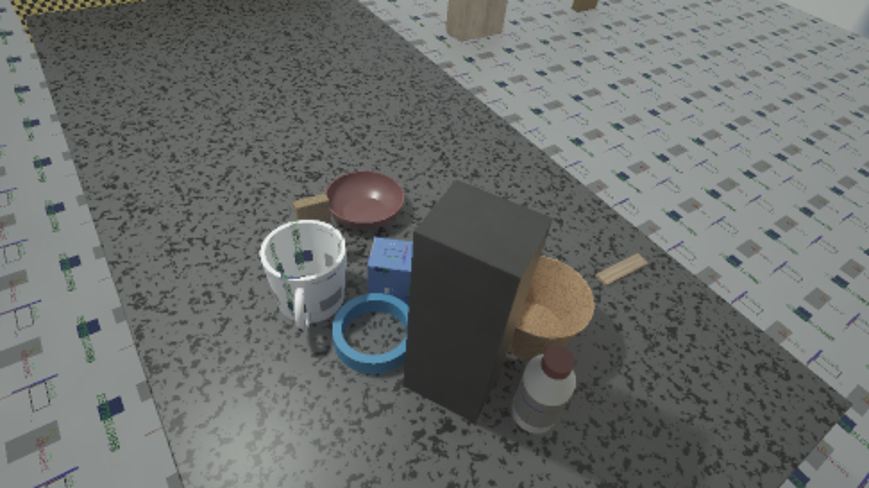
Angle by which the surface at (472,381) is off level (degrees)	90
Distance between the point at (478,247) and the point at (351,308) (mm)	271
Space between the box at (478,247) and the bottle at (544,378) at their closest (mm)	26
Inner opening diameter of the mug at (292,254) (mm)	83
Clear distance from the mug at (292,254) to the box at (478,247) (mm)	115
